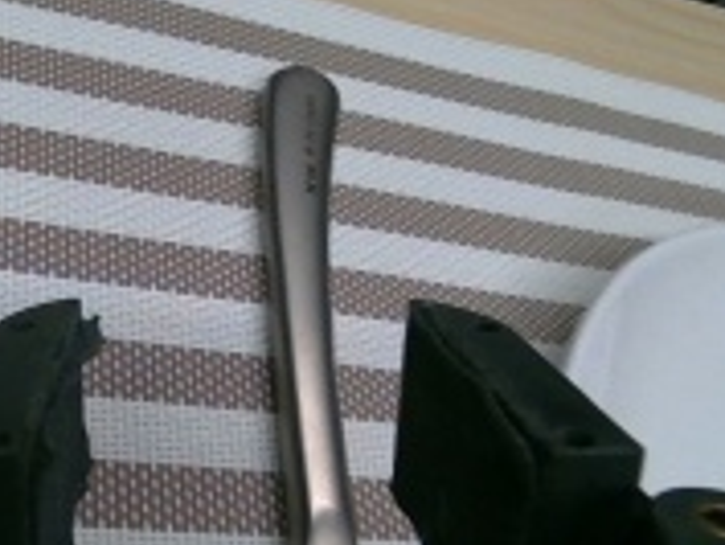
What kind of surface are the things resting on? They are on a woven mat or cloth with white and brown stripes.
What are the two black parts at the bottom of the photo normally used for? They are normally used for gripping and holding objects.
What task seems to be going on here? A gripper seems to be lining up with the handle of a metal utensil, perhaps to pick it up or put it down.
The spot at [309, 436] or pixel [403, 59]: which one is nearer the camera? The spot at [309, 436]
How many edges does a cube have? Twelve edges
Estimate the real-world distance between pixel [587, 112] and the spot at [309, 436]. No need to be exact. 144 millimetres
